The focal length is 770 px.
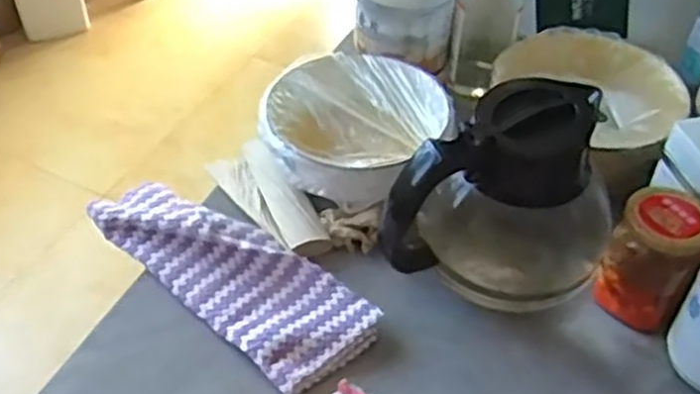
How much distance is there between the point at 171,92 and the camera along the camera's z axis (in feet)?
5.867

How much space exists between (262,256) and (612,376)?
0.300 meters

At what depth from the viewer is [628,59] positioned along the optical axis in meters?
0.781

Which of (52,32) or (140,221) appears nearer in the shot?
(140,221)

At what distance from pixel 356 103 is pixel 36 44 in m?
1.467

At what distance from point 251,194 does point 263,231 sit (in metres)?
0.059

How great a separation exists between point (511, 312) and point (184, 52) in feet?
4.744

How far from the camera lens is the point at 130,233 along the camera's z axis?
0.687 meters

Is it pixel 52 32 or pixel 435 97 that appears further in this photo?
pixel 52 32

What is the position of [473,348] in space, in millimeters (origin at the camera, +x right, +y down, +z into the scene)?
(100, 124, 629)

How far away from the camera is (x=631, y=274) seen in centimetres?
61.7

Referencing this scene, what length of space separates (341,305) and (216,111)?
3.892ft

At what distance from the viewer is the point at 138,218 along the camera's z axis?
686 millimetres

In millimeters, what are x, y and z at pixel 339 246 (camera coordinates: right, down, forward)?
(-10, 45, 698)

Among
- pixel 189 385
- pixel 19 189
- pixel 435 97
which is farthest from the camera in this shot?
pixel 19 189

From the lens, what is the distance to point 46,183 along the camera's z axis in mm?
1615

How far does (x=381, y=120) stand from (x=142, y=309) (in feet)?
0.899

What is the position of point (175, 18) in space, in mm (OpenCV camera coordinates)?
(-456, -469, 1996)

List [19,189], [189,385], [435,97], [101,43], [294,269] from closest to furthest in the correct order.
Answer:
[189,385], [294,269], [435,97], [19,189], [101,43]

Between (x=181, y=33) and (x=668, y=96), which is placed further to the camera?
(x=181, y=33)

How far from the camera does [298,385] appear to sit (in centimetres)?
59.1

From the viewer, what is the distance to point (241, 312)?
632 millimetres

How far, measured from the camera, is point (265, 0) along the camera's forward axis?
81.23 inches
